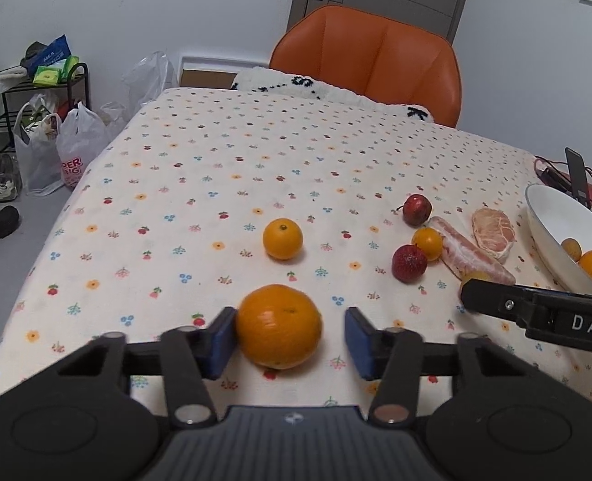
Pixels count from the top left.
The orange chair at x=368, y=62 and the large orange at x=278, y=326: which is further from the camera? The orange chair
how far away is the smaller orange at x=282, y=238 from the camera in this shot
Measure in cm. 20.5 centimetres
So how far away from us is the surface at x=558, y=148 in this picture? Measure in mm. 933 millimetres
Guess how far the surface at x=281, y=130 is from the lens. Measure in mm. 374 millimetres
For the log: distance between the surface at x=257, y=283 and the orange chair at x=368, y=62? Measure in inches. 31.0 inches
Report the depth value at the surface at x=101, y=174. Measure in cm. 24.7 centimetres
